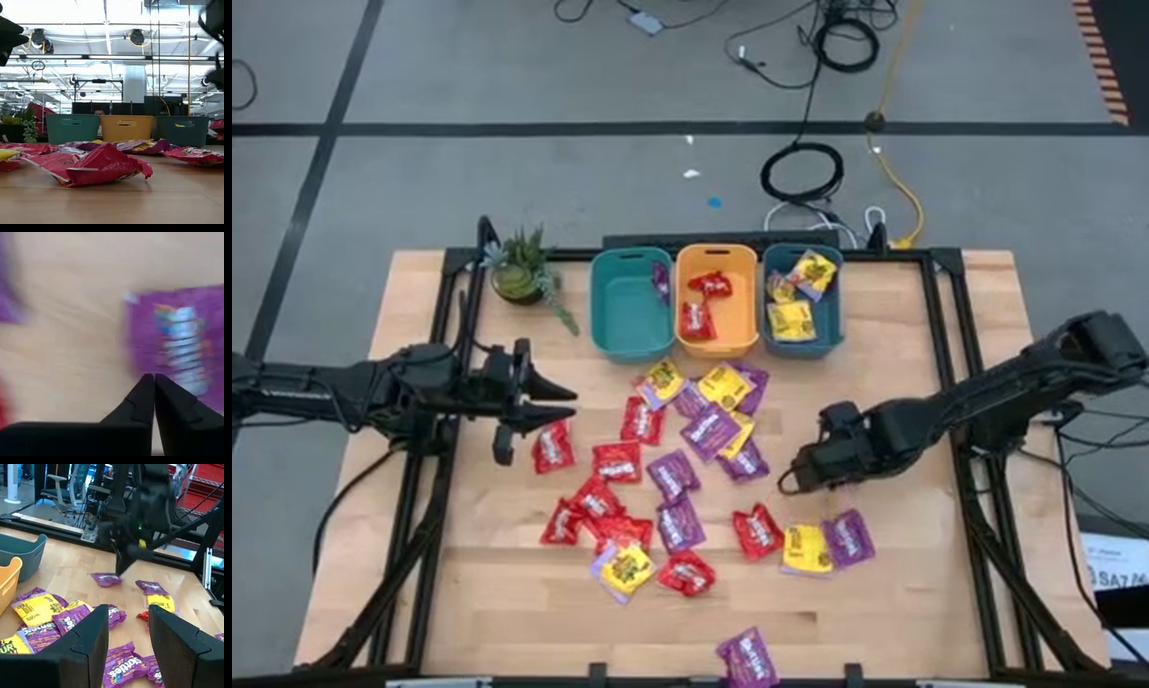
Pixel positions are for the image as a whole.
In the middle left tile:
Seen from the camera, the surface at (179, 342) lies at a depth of 0.118 metres.
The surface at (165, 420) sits 0.080 metres from the camera.
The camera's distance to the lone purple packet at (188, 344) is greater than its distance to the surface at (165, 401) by 0.039 metres.
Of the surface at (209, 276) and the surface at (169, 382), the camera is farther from the surface at (209, 276).
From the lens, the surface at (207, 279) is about 0.113 metres away.
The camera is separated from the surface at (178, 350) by 0.119 metres.
